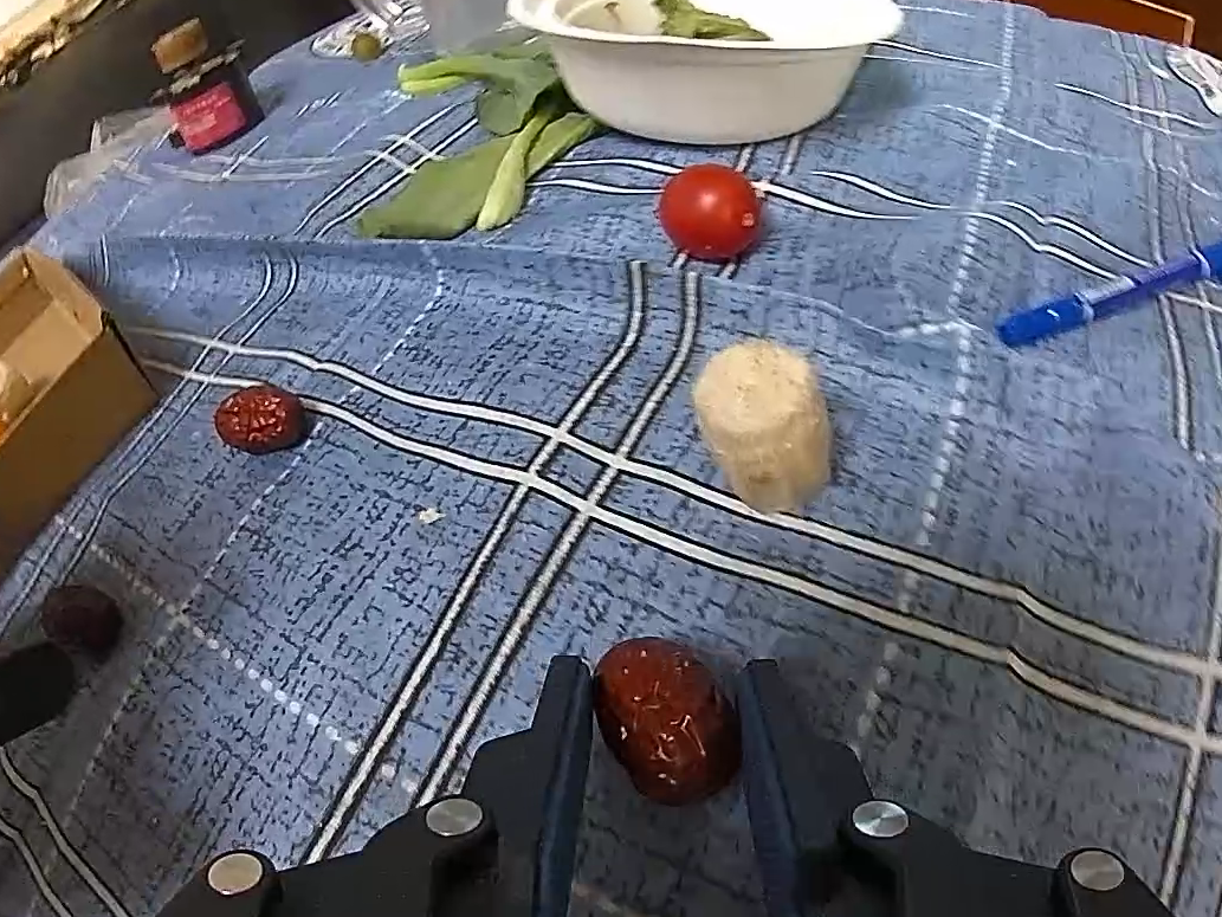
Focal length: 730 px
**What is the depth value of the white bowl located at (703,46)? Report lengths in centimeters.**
Maybe 19.5 cm.

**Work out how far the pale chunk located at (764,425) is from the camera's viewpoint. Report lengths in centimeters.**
Approximately 13.5 cm.

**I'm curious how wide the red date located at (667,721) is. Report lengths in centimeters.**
About 2.1 cm.

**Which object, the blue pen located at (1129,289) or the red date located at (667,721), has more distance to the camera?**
I'd go with the blue pen.

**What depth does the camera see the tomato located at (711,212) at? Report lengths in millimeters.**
The tomato located at (711,212) sits about 197 mm away.

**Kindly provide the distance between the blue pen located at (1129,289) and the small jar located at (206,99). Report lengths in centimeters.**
About 49.7 cm.

